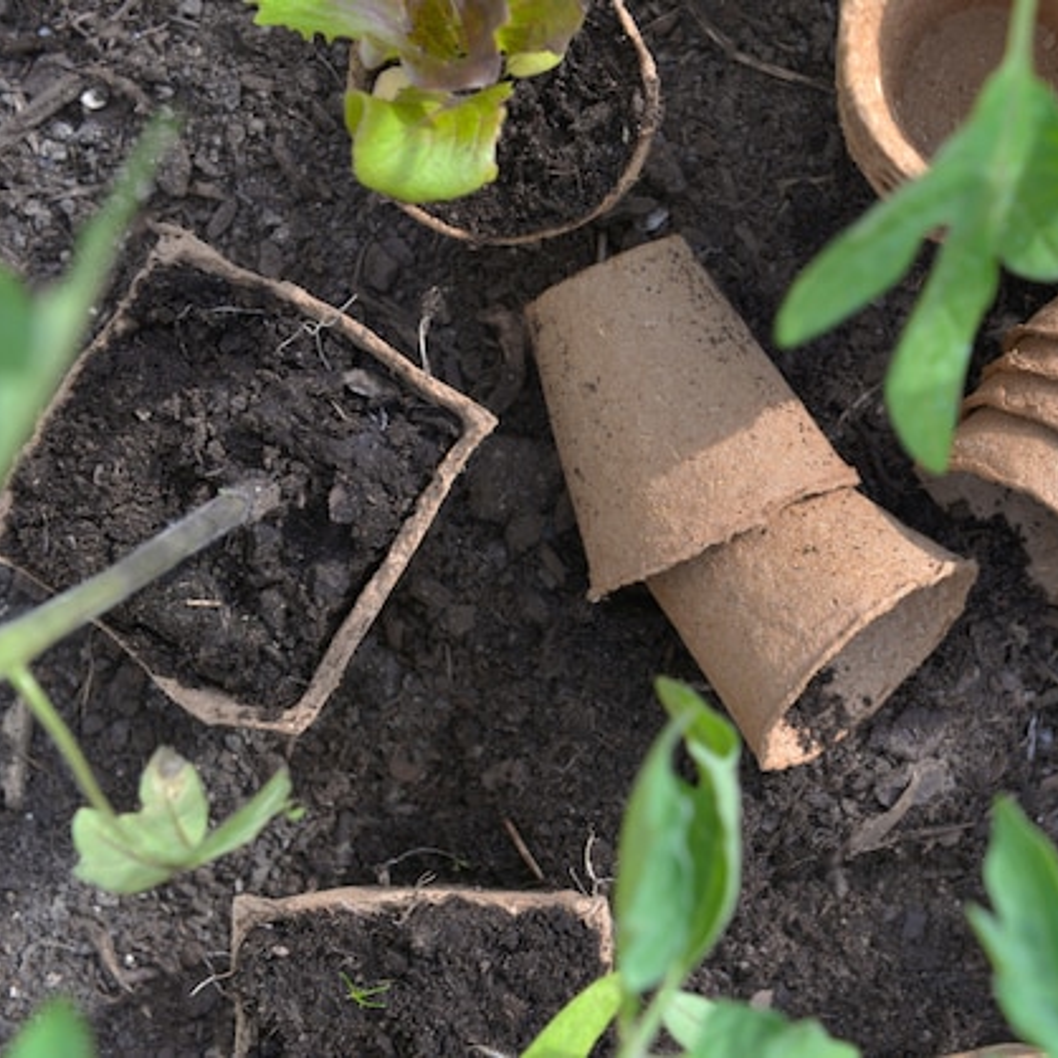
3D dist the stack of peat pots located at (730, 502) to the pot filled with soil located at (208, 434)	0.11m
